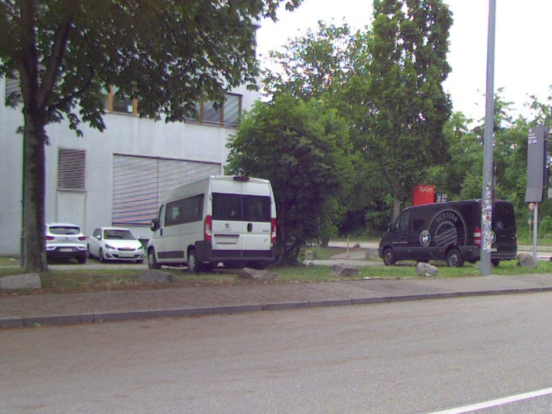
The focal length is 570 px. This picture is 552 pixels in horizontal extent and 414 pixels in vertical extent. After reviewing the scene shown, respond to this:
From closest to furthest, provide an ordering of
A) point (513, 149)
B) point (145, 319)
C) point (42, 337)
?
1. point (42, 337)
2. point (145, 319)
3. point (513, 149)

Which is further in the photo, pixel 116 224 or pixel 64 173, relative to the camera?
pixel 64 173

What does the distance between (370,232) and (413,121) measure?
40.2 meters

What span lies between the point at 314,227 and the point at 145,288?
28.4 ft

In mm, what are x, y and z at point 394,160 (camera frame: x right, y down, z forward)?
(5730, -2174, 27258)

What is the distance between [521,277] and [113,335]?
11.9 metres

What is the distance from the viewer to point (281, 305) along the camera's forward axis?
10732 mm

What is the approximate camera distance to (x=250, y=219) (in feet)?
48.6

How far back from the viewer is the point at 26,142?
41.3 ft

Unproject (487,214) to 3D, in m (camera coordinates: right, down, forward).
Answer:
(6.47, 0.21, 17.01)

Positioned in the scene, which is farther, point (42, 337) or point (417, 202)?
point (417, 202)

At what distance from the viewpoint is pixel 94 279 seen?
1227 cm

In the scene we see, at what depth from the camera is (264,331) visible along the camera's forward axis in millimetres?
8149

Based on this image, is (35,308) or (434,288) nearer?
(35,308)

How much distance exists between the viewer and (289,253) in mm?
19061

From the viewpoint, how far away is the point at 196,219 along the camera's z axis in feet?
47.3

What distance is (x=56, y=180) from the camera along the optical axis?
91.0ft

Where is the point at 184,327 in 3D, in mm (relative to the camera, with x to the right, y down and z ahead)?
(-1353, 1727, 8493)

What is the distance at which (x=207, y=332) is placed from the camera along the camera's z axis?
7.98 m

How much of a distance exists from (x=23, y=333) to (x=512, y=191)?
49.0 meters

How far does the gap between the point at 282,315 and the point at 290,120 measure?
30.9 feet

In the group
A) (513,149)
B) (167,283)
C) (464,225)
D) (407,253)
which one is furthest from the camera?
(513,149)

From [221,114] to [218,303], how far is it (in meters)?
23.1
